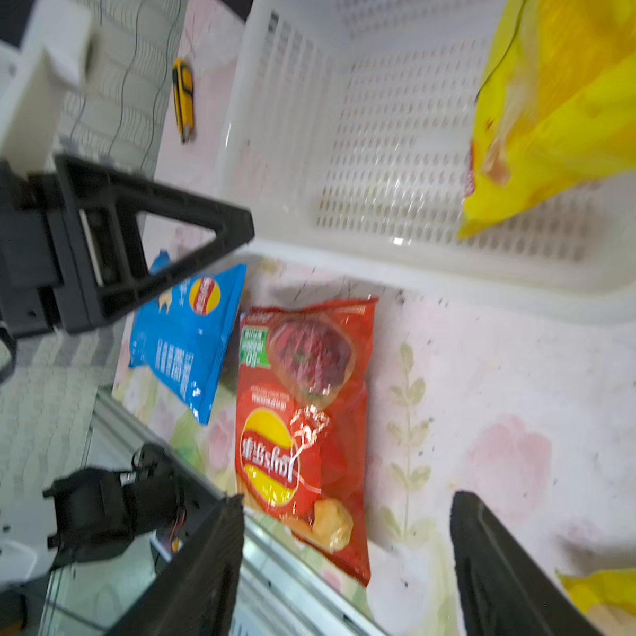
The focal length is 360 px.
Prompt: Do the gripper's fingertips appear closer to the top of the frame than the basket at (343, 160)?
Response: No.

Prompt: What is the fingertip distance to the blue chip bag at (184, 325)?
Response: About 14.6 in from the blue chip bag at (184, 325).

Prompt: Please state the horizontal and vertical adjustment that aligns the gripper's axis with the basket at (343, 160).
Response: The in-plane displacement from the gripper axis to the basket at (343, 160) amounts to 0.1 in to the left and 2.0 in up.

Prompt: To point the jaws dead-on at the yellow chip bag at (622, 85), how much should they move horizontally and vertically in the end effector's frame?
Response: Aligning the claw with the yellow chip bag at (622, 85) in the gripper's frame takes 3.7 in to the right and 3.9 in up.

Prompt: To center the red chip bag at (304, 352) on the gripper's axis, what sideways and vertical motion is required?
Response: Aligning the claw with the red chip bag at (304, 352) in the gripper frame takes 1.4 in to the left and 2.9 in down.

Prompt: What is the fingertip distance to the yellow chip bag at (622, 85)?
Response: About 6.1 in from the yellow chip bag at (622, 85).

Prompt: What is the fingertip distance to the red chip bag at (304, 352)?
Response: About 8.2 in from the red chip bag at (304, 352).

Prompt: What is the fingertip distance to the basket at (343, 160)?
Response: About 14.0 in from the basket at (343, 160).

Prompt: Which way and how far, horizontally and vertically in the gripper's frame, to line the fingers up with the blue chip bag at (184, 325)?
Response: The in-plane displacement from the gripper axis to the blue chip bag at (184, 325) amounts to 7.4 in to the left and 4.4 in down.

